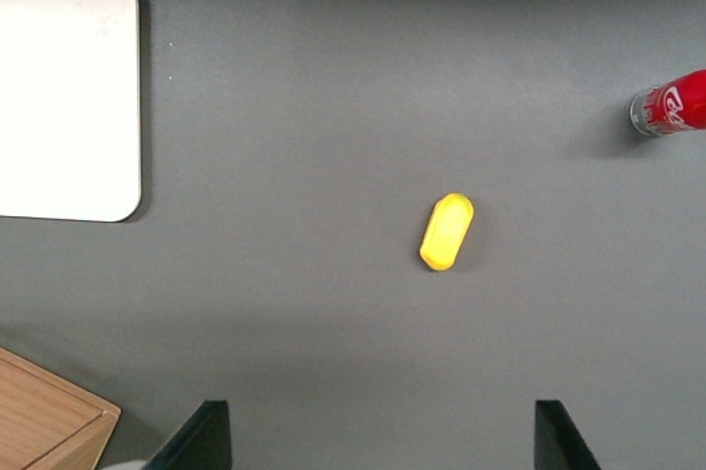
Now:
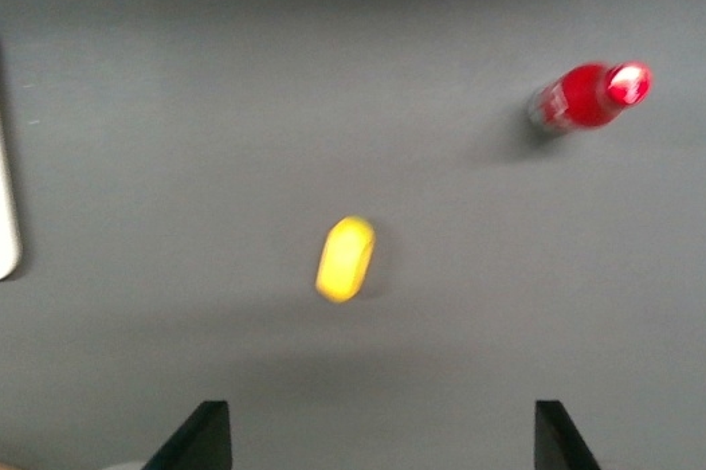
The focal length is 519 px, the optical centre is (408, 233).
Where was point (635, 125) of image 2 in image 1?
out of view
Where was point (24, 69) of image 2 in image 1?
[169, 28]
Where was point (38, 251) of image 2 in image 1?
[156, 198]
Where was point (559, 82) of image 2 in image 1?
[672, 85]
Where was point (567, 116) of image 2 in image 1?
[677, 117]
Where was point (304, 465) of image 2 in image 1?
[377, 426]
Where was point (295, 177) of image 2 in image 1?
[405, 152]
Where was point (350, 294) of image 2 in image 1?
[449, 264]
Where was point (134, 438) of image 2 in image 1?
[221, 384]
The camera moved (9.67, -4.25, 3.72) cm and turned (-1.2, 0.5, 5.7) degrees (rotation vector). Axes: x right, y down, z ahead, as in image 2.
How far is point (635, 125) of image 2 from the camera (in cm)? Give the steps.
Same point in image 1: out of view, so can't triangulate
Estimated depth ≈ 51.8 cm
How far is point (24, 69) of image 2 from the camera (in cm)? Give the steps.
Same point in image 1: (169, 28)
Lens distortion: small
Without the rotation = (169, 28) rotated by (1.2, -0.5, -5.7) degrees = (142, 40)
Parallax in x = 142 − 24 = 118 px
Pixels from centre = 142 − 408 = -266 px
Depth = (focal length × move right − pixels from centre × move ahead) / parallax = (519 × 9.67 − (-266) × 3.72) / 118 = (5018.73 − (-989.52)) / 118 = 6008.25 / 118 = 50.9 cm
